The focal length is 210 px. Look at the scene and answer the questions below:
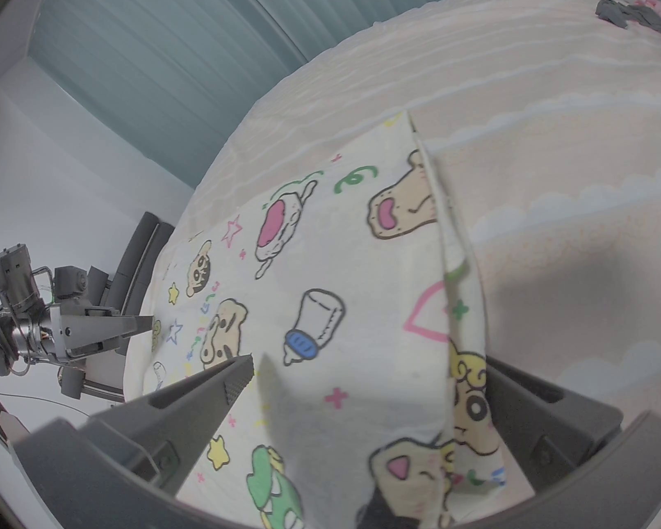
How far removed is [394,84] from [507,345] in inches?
11.21

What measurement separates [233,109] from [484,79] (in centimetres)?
167.5

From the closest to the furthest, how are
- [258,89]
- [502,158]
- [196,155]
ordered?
1. [502,158]
2. [258,89]
3. [196,155]

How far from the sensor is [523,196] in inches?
3.03

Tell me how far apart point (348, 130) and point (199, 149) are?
76.27 inches

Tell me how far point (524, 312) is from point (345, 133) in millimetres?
221

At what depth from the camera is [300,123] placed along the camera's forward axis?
30.2 cm

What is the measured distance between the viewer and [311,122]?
11.04 inches

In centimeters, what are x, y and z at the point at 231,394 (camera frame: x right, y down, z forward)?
(-4.1, 5.3, 7.5)

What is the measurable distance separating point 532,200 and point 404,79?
0.226 meters

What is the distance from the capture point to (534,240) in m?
0.068

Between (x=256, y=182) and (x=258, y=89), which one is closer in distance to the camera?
(x=256, y=182)

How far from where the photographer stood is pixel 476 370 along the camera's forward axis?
0.062 m

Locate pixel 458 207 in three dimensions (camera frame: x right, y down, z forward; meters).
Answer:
(0.067, -0.030, 0.098)

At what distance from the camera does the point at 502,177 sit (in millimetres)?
87

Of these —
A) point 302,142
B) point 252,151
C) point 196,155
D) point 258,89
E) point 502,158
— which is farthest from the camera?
point 196,155

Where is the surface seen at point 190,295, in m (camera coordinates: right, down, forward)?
(-0.125, 0.029, 0.172)

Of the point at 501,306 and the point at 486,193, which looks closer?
the point at 501,306

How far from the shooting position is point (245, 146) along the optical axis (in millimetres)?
466

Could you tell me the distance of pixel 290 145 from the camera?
10.90 inches

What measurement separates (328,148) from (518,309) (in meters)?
0.217

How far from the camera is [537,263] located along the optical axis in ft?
0.213

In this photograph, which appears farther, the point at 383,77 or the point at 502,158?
the point at 383,77
